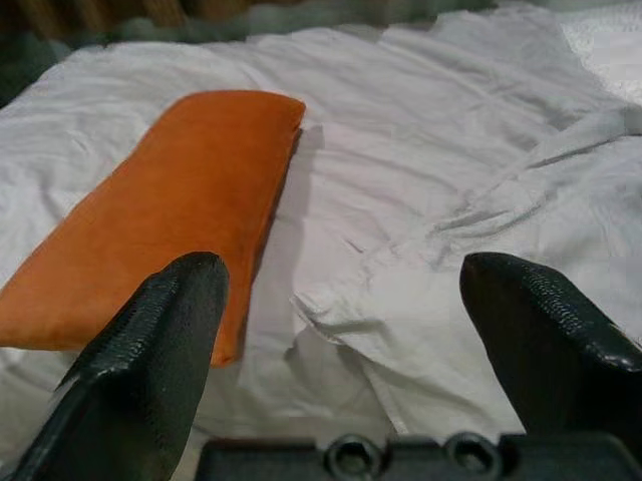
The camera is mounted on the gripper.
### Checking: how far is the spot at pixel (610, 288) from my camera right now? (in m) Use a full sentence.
By my estimate, the spot at pixel (610, 288) is 0.360 meters from the camera.

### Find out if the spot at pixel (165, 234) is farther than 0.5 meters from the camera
no

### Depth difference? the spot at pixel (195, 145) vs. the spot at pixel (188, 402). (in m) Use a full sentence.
The depth of the spot at pixel (195, 145) exceeds that of the spot at pixel (188, 402) by 0.405 meters.

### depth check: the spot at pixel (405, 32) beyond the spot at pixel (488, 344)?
yes

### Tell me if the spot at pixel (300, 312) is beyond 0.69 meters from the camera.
no

